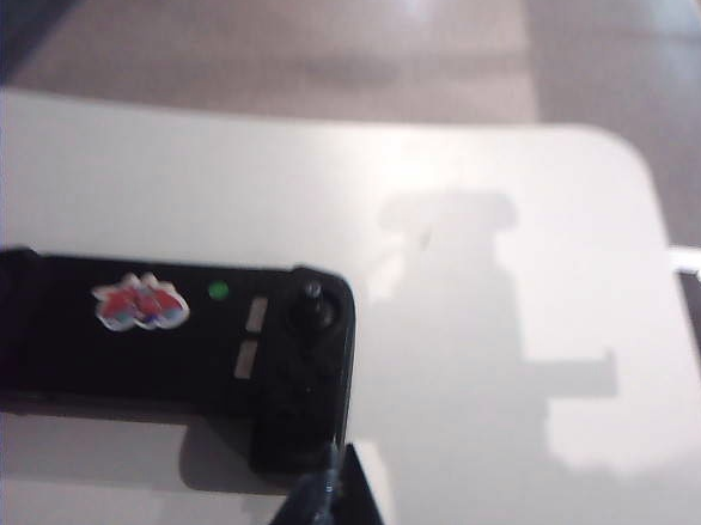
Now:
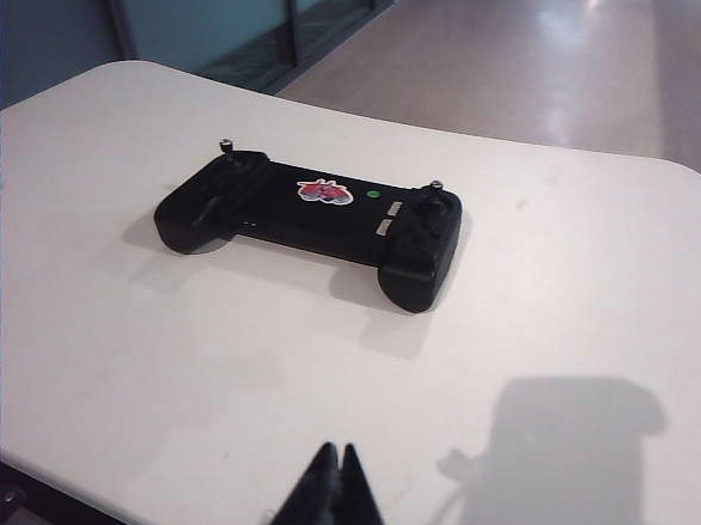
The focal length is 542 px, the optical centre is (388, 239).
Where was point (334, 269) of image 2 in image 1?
[182, 430]
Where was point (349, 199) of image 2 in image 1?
[183, 311]
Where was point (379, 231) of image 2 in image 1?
[240, 371]
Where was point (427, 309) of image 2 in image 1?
hidden
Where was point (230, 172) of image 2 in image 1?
out of view
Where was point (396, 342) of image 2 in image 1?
out of view
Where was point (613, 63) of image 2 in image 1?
out of view
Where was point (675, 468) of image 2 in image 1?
out of view
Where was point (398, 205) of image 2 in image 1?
[262, 305]
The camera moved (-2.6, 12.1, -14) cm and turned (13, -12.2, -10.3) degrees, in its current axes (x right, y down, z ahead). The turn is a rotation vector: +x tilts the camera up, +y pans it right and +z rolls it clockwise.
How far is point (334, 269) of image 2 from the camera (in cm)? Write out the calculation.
In image 1: (182, 430)
Lens distortion: small
Without the rotation = (182, 430) rotated by (-13, 12.2, 10.3) degrees = (249, 531)
Parallax in y = 531 - 269 = 262 px
Pixels from centre = 531 - 239 = 292 px
Depth = (focal length * move down - pixels from centre * move ahead) / parallax = (542 * 12.1 - 292 * (-14)) / 262 = (6558.2 - (-4088)) / 262 = 10646.2 / 262 = 40.6 cm
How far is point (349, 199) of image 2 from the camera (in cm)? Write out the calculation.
In image 1: (183, 311)
Lens distortion: small
Without the rotation = (183, 311) rotated by (-13, 12.2, 10.3) degrees = (280, 406)
Parallax in y = 406 - 199 = 207 px
Pixels from centre = 406 - 239 = 167 px
Depth = (focal length * move down - pixels from centre * move ahead) / parallax = (542 * 12.1 - 167 * (-14)) / 207 = (6558.2 - (-2338)) / 207 = 8896.2 / 207 = 43.0 cm
